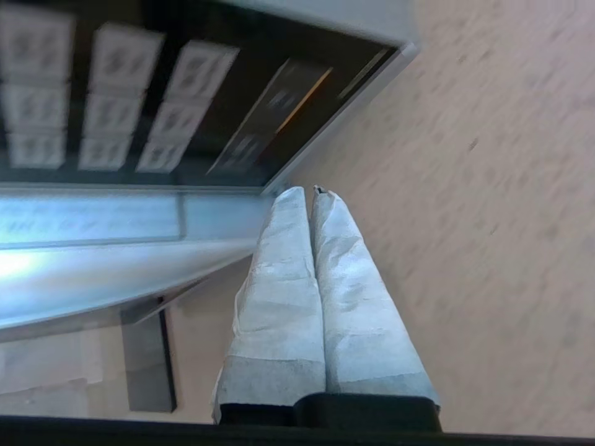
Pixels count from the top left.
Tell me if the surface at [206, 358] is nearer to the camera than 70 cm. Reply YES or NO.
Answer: YES
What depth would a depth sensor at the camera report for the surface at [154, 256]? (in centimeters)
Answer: 17.2 cm
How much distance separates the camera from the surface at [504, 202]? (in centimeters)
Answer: 13.5 cm
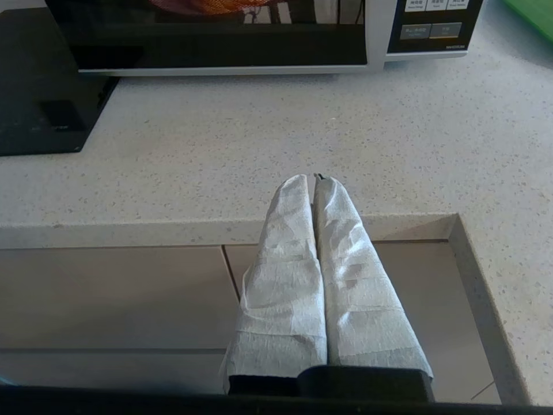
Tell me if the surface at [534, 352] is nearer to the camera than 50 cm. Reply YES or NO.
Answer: YES
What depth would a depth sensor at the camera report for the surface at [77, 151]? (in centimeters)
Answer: 42.2 cm
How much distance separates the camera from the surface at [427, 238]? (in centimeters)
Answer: 36.4 cm
